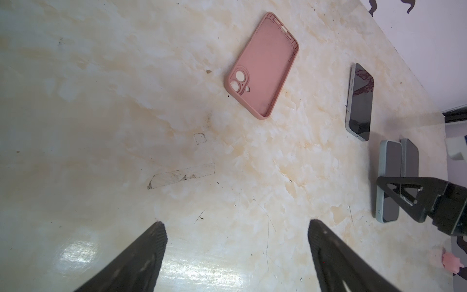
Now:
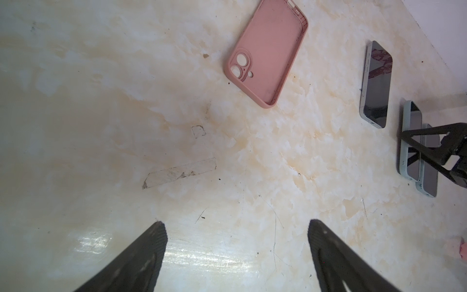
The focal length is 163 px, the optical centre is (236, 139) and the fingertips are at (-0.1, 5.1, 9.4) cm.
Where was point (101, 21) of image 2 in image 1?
[118, 39]
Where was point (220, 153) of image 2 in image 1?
[219, 159]
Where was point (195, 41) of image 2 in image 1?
[200, 59]
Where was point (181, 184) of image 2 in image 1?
[182, 186]
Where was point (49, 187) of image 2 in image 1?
[62, 185]
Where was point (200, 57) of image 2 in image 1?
[203, 72]
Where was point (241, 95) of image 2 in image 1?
[239, 107]
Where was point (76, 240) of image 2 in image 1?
[83, 236]
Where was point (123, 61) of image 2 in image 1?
[135, 74]
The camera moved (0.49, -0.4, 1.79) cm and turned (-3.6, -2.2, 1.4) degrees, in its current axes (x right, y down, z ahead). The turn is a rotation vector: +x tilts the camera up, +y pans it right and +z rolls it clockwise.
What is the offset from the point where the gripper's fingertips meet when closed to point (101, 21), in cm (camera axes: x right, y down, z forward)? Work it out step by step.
Match in image 1: (118, 39)
Lens distortion: small, but non-square pixels can throw off triangulation
Estimated depth ≈ 14.0 cm
Right of the camera ≈ -11.7 cm
Down from the camera ≈ -9.4 cm
Offset = (right, down, depth) − fingertips = (-11.7, -9.4, 14.0) − (-0.1, 5.1, 9.4) = (-11.6, -14.5, 4.6) cm
Between the fingers? no
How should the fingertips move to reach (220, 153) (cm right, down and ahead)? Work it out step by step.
Match in image 1: (219, 159)
Lens distortion: small
With the camera's turn undone = (219, 159) rotated by (3.6, 2.2, -1.4) degrees = (226, 149)
Disparity in x = 226 − 220 = 6 px, too small to triangulate
Estimated depth ≈ 17.6 cm
Right of the camera = (x − centre x) × depth ÷ focal length = (220 − 236) × 17.6 ÷ 163 = -1.7 cm
Down from the camera = (y − centre y) × depth ÷ focal length = (153 − 139) × 17.6 ÷ 163 = 1.5 cm
Offset = (right, down, depth) − fingertips = (-1.7, 1.5, 17.6) − (-0.1, 5.1, 9.4) = (-1.6, -3.6, 8.2) cm
Between the fingers? no
